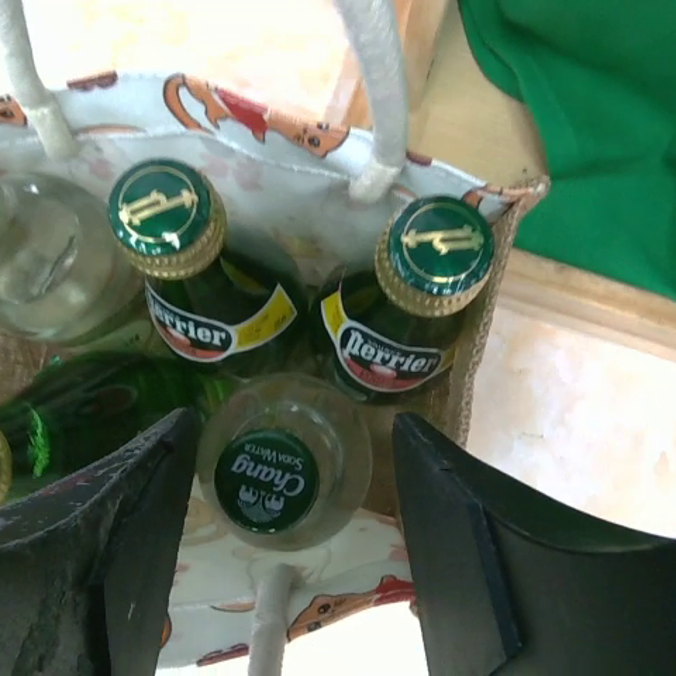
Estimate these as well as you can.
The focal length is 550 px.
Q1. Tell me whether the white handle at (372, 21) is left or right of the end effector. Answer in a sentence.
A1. In the photo, the white handle at (372, 21) is found to the right of the gripper.

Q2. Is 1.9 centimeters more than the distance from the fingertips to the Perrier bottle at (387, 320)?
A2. no

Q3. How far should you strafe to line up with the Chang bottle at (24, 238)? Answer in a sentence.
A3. The lateral offset of the Chang bottle at (24, 238) from the gripper fingertips is 8.8 centimeters to the left.

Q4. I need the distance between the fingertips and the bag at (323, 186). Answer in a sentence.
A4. The separation between the fingertips and the bag at (323, 186) measures 9.5 centimeters.

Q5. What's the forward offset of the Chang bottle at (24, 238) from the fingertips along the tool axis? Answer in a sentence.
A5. The gripper's remaining advance to be level with the Chang bottle at (24, 238) is 6.0 centimeters.

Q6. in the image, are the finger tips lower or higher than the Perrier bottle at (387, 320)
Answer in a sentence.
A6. In the image, the finger tips appear lower than the Perrier bottle at (387, 320).

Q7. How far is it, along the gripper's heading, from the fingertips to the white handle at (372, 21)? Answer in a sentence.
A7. In the gripper's forward direction, the gap from the tips to the white handle at (372, 21) measures 3.9 centimeters.

